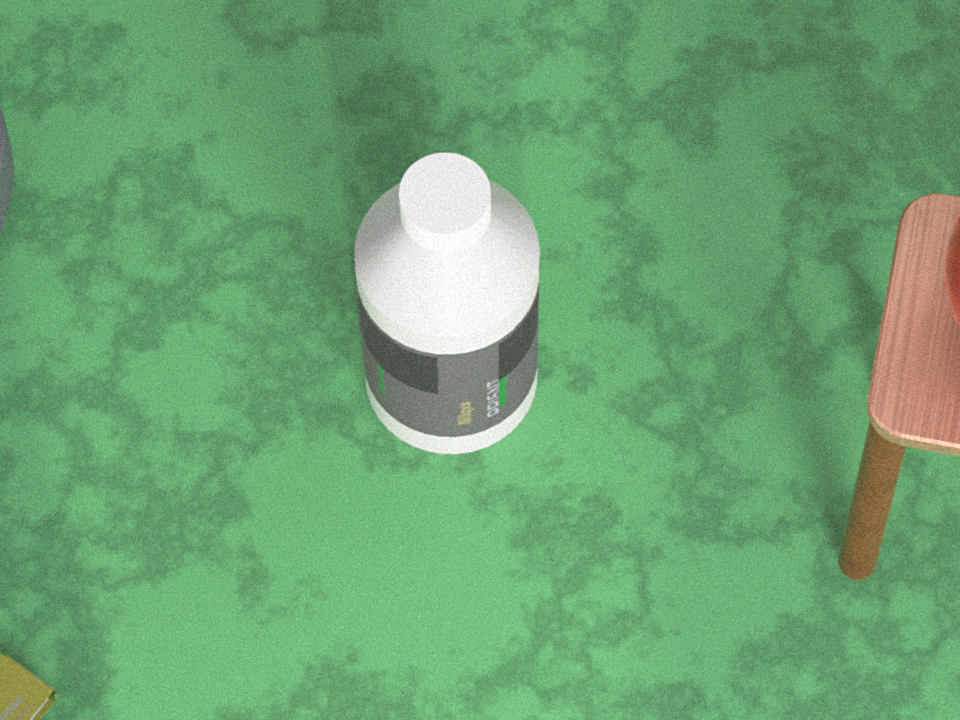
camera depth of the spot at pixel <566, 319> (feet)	4.3
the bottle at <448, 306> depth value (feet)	3.9
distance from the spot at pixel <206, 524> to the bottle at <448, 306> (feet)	0.5
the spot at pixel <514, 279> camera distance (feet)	3.9
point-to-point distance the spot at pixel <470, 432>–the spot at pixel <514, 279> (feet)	0.3
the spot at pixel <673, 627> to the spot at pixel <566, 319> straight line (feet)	0.4
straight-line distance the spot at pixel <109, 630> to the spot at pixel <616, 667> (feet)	0.6
